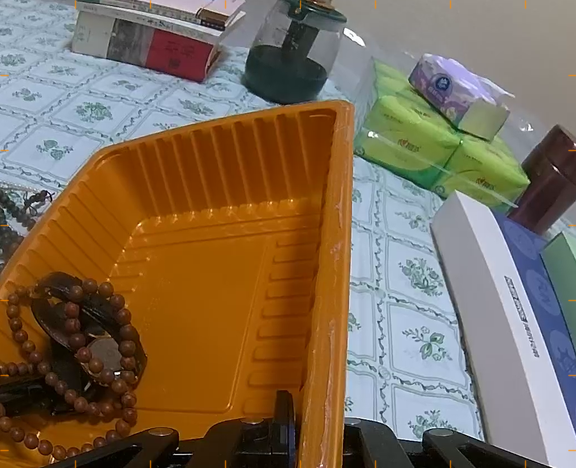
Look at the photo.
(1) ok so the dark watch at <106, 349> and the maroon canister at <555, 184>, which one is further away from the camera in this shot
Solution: The maroon canister.
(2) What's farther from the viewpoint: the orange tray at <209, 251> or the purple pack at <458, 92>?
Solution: The purple pack.
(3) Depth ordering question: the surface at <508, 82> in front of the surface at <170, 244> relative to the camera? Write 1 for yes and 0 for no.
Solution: 0
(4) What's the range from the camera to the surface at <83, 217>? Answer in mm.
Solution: 274 mm.
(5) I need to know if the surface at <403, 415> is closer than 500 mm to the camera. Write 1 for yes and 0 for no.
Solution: 1
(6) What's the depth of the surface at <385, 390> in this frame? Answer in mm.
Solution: 298 mm.
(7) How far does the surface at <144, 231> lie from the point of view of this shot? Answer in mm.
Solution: 317 mm.
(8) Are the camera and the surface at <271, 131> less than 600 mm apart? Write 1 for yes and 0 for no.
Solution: 1
